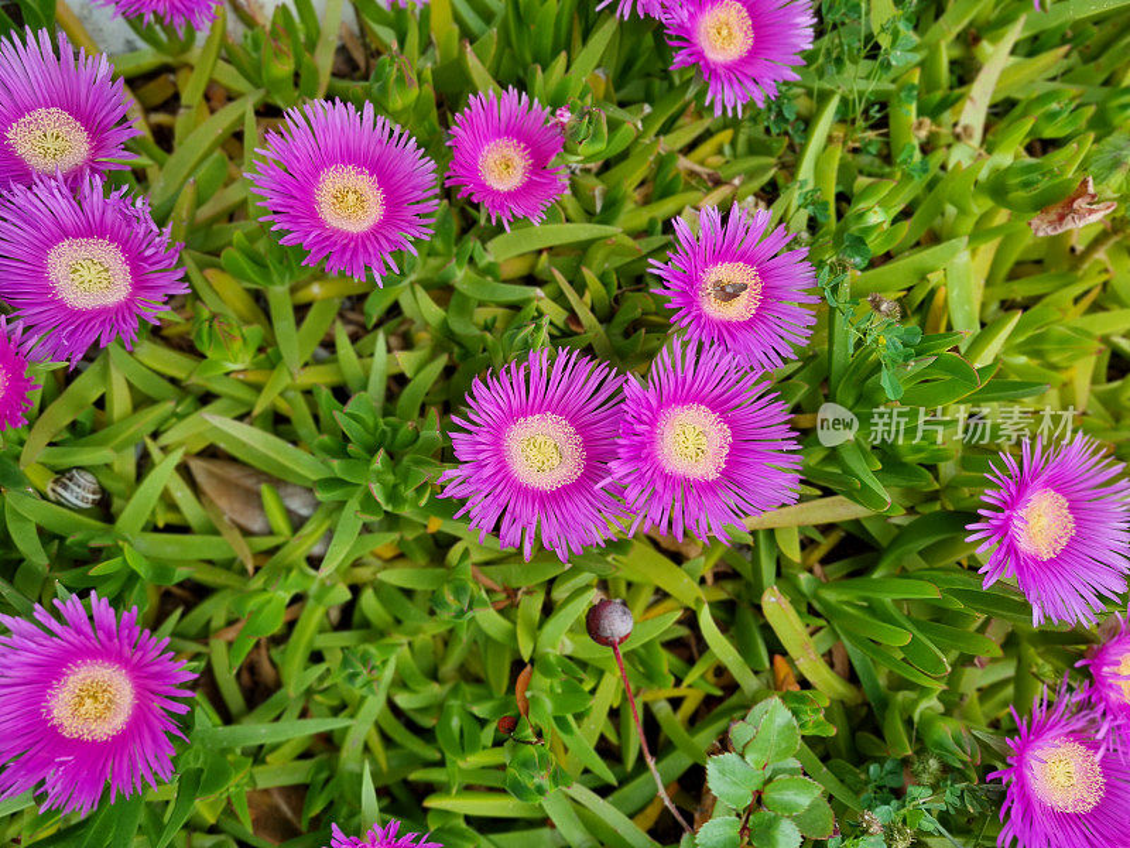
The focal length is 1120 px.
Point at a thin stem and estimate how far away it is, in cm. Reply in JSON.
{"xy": [644, 744], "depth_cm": 52.6}
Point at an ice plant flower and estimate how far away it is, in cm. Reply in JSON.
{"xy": [538, 452], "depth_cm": 49.7}
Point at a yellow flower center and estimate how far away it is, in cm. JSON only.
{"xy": [91, 701], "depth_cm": 47.3}
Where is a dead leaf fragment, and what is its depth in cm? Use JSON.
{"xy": [1072, 211], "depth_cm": 56.0}
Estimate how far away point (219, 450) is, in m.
0.570
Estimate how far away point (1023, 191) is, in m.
0.563
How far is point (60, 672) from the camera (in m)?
0.475
